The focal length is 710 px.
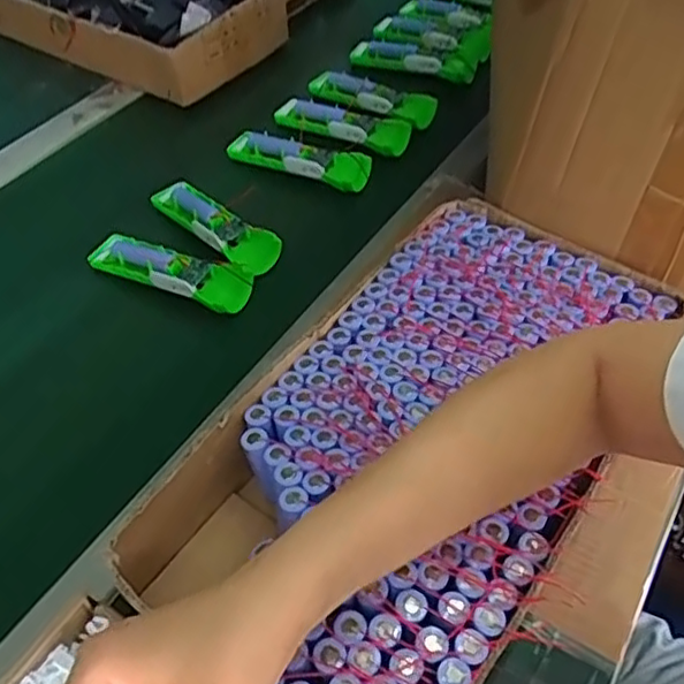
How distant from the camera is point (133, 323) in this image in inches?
27.05

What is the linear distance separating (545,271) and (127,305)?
38.4 cm

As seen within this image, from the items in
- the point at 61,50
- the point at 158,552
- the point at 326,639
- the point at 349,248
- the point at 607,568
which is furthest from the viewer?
the point at 61,50

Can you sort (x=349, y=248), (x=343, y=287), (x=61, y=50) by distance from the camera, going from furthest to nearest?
(x=61, y=50)
(x=349, y=248)
(x=343, y=287)

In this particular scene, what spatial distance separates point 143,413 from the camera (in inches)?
28.38

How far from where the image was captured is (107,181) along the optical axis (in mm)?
735

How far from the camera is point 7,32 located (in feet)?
2.973

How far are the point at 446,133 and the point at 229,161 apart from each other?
0.798 feet

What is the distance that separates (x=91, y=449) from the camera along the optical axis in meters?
0.736

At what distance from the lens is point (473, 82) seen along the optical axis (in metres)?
0.832

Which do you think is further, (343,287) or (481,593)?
(343,287)

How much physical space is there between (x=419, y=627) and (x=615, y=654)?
0.157 m

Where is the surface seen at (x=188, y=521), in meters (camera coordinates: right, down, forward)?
(-0.098, 0.114, 0.453)

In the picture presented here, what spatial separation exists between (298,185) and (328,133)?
0.077m

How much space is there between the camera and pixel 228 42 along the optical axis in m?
0.814

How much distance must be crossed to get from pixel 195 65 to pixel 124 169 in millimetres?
146

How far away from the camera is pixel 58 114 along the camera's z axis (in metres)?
0.822

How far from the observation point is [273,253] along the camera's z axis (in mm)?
675

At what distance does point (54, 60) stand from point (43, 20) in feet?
0.181

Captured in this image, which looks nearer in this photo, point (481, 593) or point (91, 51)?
point (481, 593)

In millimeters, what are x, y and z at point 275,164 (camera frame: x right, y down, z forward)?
(-69, -186, 746)

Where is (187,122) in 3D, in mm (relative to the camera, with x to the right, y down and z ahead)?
(-176, -250, 811)

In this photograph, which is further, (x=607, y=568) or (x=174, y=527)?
(x=607, y=568)
